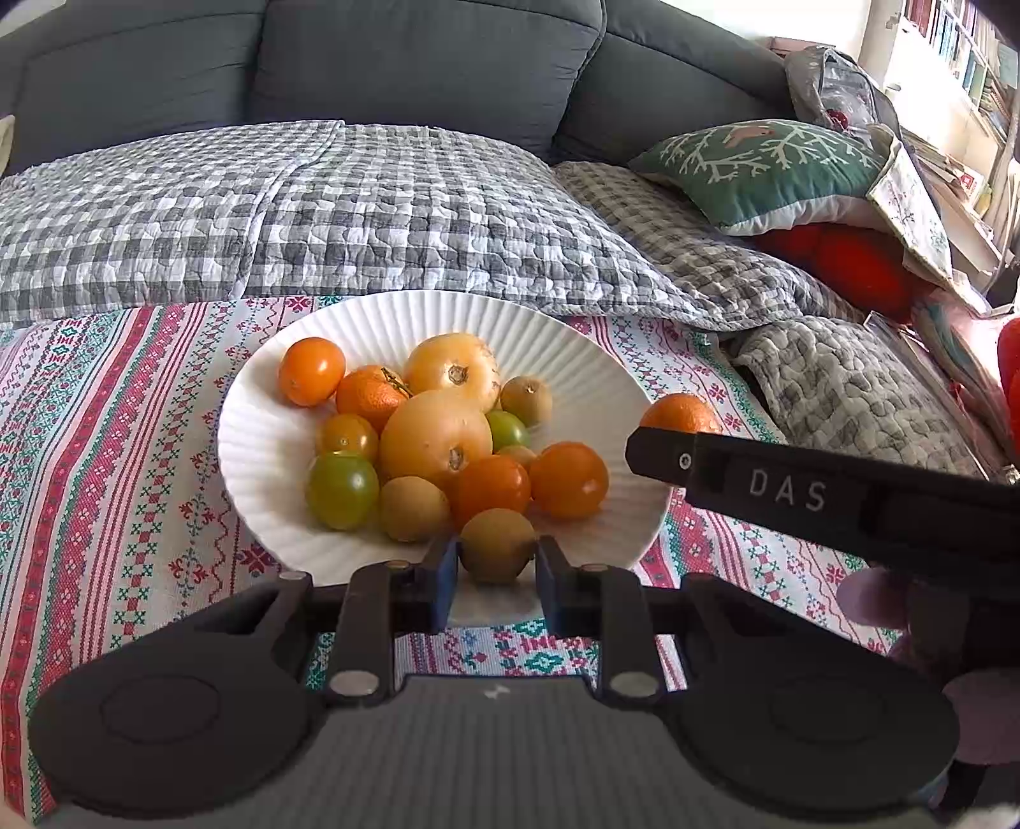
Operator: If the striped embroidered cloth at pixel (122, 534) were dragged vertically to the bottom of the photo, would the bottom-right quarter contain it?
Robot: no
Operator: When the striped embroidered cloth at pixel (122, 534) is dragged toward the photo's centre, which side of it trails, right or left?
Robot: left
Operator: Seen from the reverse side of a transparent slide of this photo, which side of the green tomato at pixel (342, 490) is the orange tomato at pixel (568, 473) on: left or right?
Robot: left
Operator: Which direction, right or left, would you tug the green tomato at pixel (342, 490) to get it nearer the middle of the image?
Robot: right
